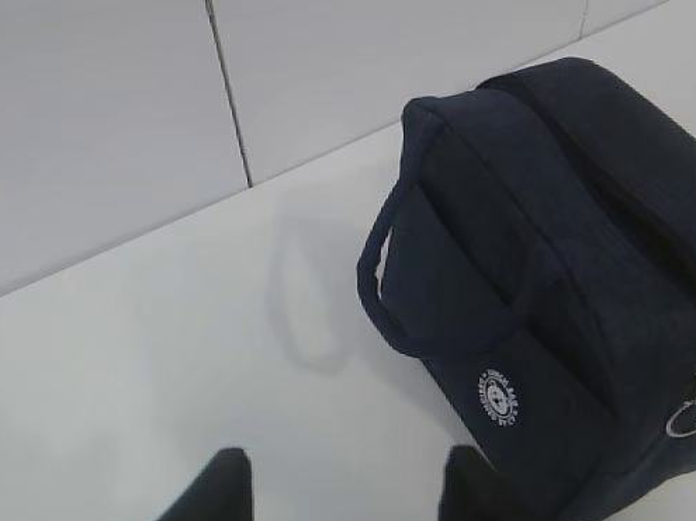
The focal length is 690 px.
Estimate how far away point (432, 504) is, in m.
0.431
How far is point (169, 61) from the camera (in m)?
0.485
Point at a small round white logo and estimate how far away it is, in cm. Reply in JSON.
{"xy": [501, 395], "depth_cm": 37.5}
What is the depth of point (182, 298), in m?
0.548
